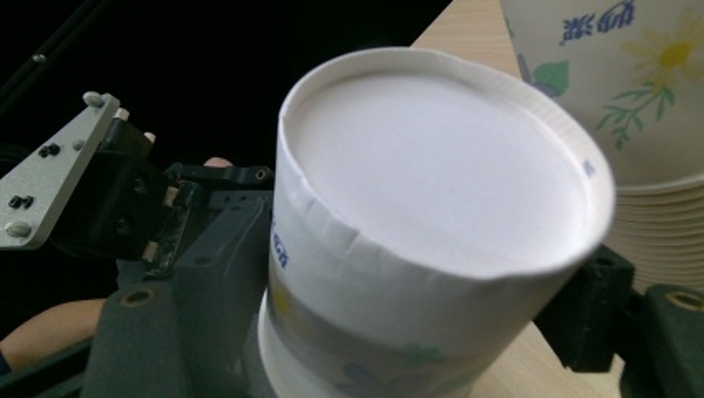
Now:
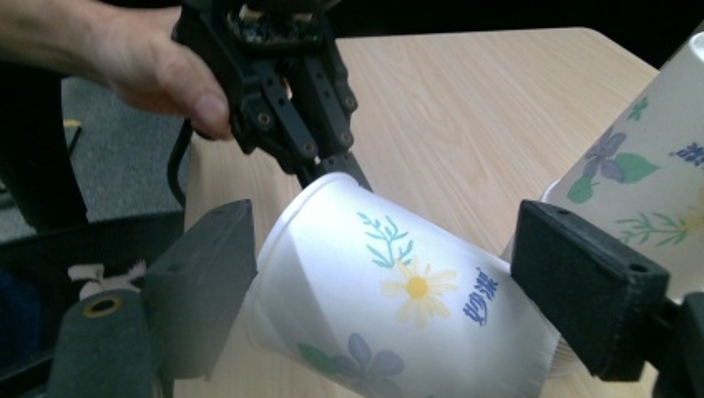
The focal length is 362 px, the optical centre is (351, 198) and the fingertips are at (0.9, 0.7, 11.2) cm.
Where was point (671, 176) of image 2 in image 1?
[585, 58]
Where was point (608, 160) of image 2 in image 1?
[533, 83]
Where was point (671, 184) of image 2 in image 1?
[594, 64]
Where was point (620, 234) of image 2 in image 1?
[613, 137]
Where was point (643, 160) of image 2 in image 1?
[550, 65]
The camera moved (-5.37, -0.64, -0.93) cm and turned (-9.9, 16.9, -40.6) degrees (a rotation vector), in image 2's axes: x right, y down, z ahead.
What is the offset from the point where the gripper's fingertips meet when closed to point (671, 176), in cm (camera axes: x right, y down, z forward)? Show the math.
In image 1: (585, 58)
Lens distortion: small
Without the rotation = (585, 58) rotated by (9.9, -16.9, 40.6) degrees = (515, 151)
Parallax in x = 515 - 671 = -156 px
Pixels from centre = 515 - 351 = 164 px
Depth = (focal length × move right - pixels from centre × move ahead) / parallax = (362 × (-5.37) - 164 × (-0.93)) / (-156) = (-1943.94 - (-152.52)) / (-156) = -1791.42 / (-156) = 11.5 cm
Right of the camera = (x - centre x) × depth / focal length = (671 - 351) × 11.5 / 362 = 10.2 cm
Down from the camera = (y - centre y) × depth / focal length = (176 - 198) × 11.5 / 362 = -0.7 cm
Offset = (right, down, depth) - fingertips = (10.2, -0.7, 11.5) - (0.9, 0.7, 11.2) = (9.3, -1.4, 0.3) cm
Between the fingers? no
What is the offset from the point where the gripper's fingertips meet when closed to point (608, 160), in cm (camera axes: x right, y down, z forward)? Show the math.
In image 1: (533, 83)
Lens distortion: small
Without the rotation = (533, 83) rotated by (9.9, -16.9, 40.6) degrees = (472, 137)
Parallax in x = 472 - 608 = -136 px
Pixels from centre = 472 - 351 = 121 px
Depth = (focal length × move right - pixels from centre × move ahead) / parallax = (362 × (-5.37) - 121 × (-0.93)) / (-136) = (-1943.94 - (-112.53)) / (-136) = -1831.41 / (-136) = 13.5 cm
Right of the camera = (x - centre x) × depth / focal length = (608 - 351) × 13.5 / 362 = 9.6 cm
Down from the camera = (y - centre y) × depth / focal length = (160 - 198) × 13.5 / 362 = -1.4 cm
Offset = (right, down, depth) - fingertips = (9.6, -1.4, 13.5) - (0.9, 0.7, 11.2) = (8.7, -2.1, 2.3) cm
Between the fingers? no
